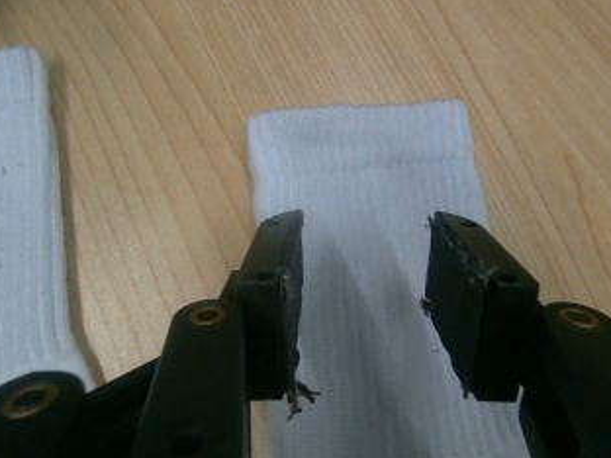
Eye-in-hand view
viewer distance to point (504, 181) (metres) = 0.136
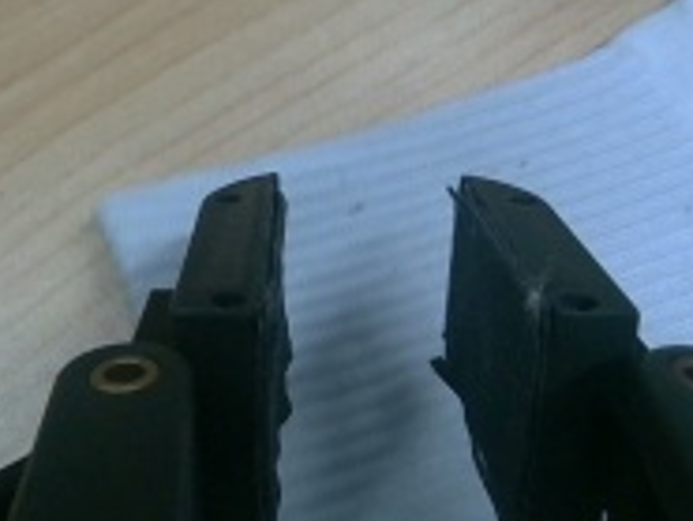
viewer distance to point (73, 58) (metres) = 0.144
